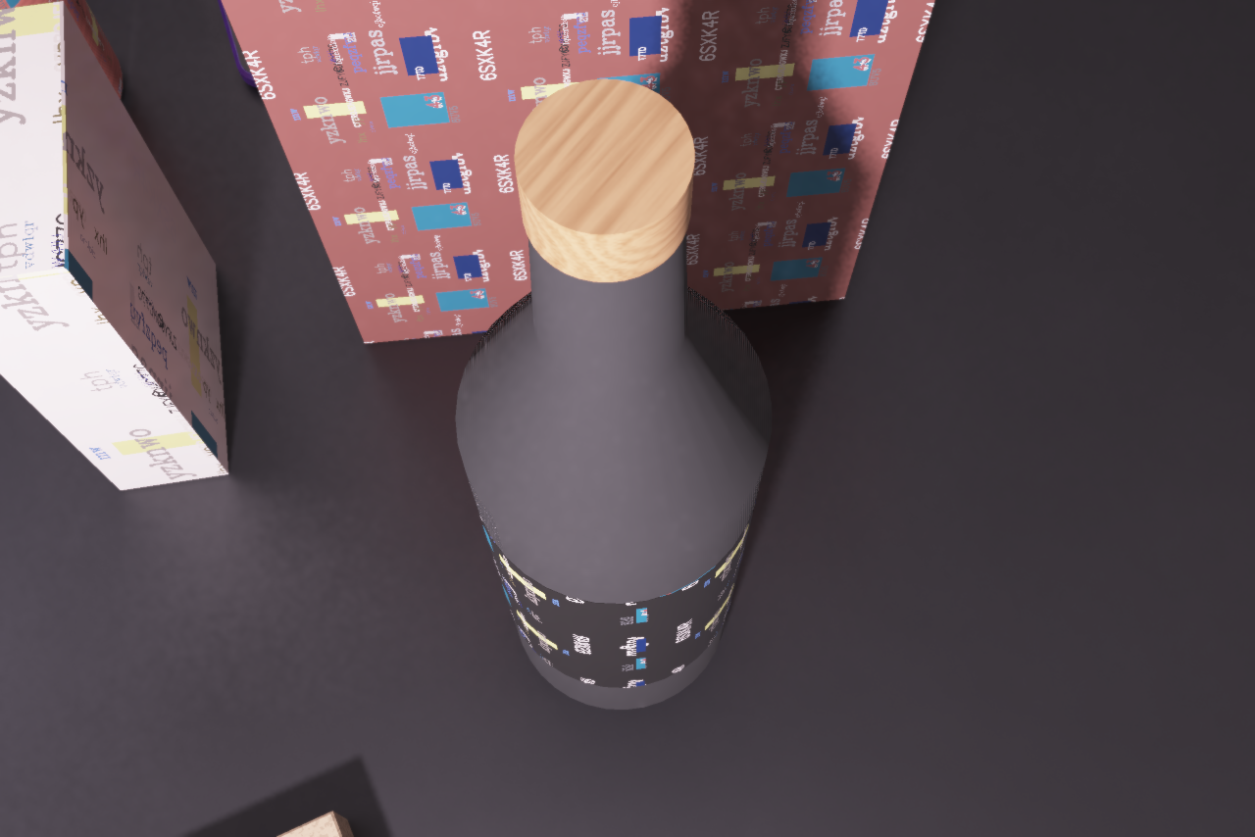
Input: In this photo, does the box at x=100, y=269 lie less than 870 millimeters from the point the shot was taken from? True or false?
Output: true
Input: Estimate the true distance between the box at x=100, y=269 and the surface at x=514, y=270.
Output: approximately 149 millimeters
Input: Depth to the bottle at x=613, y=410, please.
Output: approximately 297 millimeters
Input: Distance between the surface at x=778, y=77 and the bottle at x=613, y=410 please
Output: approximately 163 millimeters
Input: How far off is the surface at x=778, y=77 from whoever took this picture?
Output: approximately 420 millimeters
Input: Estimate how far from the lens the surface at x=514, y=270 is.
Output: approximately 514 millimeters
